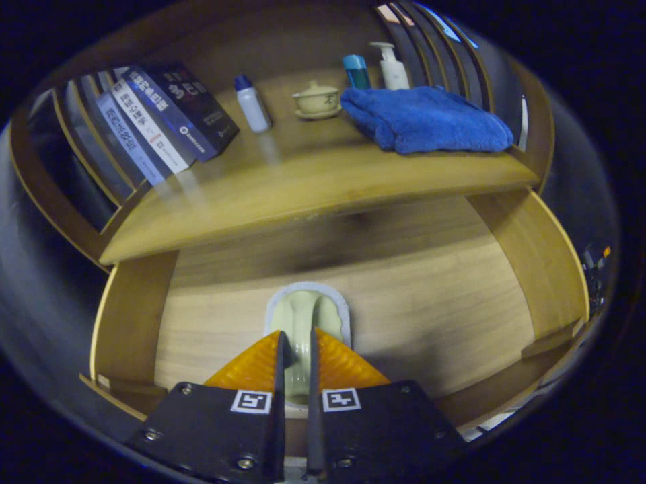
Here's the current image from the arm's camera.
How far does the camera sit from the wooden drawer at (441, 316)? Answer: 19.1 cm.
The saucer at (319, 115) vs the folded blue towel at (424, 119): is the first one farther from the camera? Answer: Yes.
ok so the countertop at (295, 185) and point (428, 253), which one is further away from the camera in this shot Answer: Point (428, 253).
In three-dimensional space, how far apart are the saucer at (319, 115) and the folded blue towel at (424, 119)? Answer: 20.3 cm.
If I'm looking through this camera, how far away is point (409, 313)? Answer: 20.2 cm.
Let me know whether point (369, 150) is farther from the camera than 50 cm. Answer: No.
